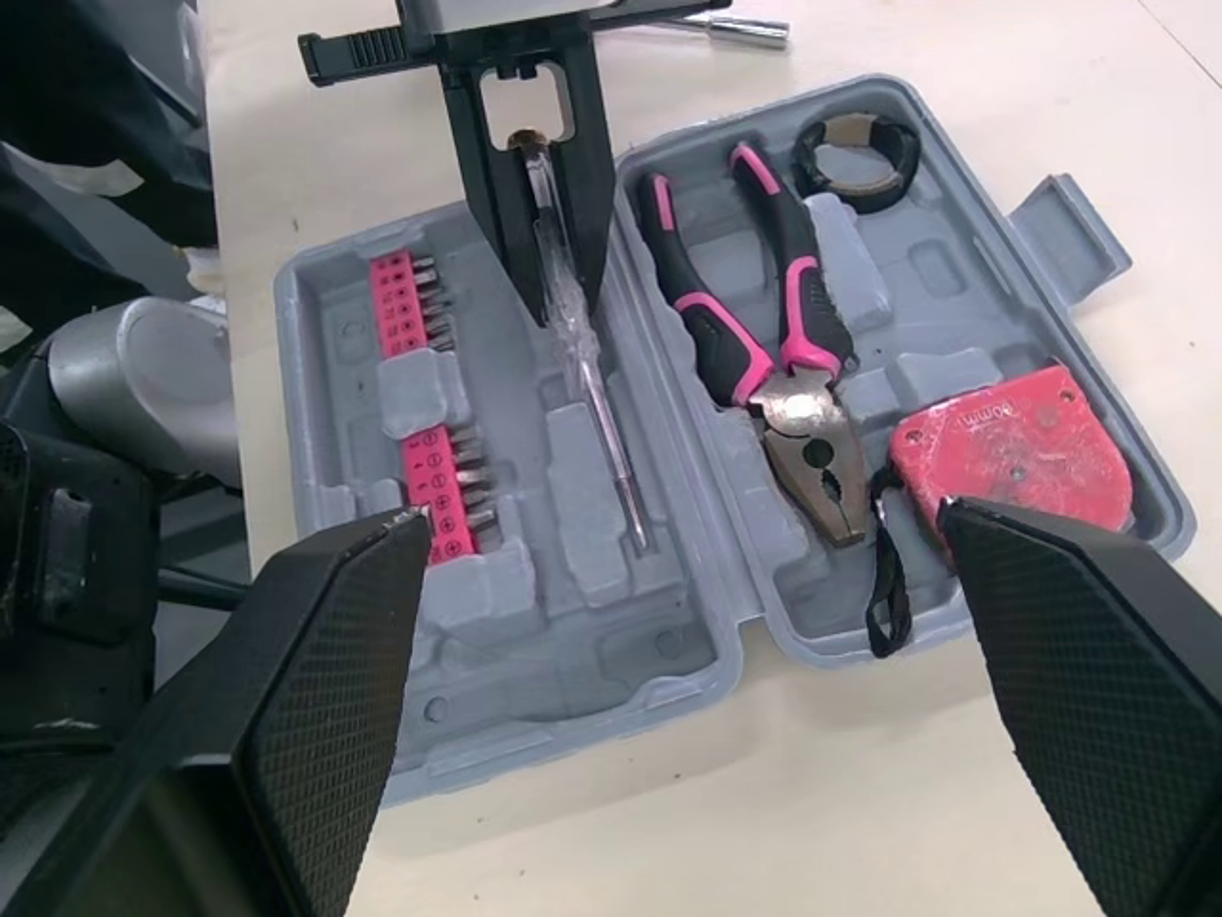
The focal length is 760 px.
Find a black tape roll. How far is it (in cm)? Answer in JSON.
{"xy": [875, 132], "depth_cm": 28.4}
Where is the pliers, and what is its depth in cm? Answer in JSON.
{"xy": [812, 444], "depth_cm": 22.8}
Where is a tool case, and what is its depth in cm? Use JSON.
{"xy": [562, 640], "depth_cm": 22.1}
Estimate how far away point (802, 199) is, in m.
0.284
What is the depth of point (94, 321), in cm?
35.3
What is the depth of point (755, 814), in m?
0.204
